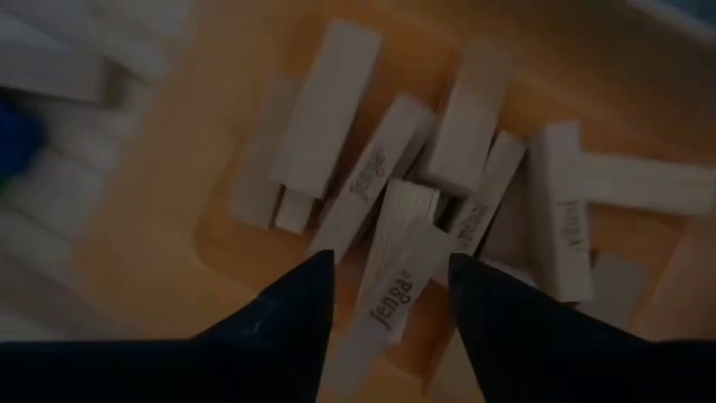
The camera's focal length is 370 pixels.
<question>For someone standing in front of the camera and facing it, is the small blue square plastic brick @ <20, 128> to their left or right?</question>
<answer>Right</answer>
<question>In a mirrored copy of the camera image, which side of the small blue square plastic brick @ <20, 128> would the wooden block @ <341, 72> appear on: left or right?</question>
<answer>Left</answer>
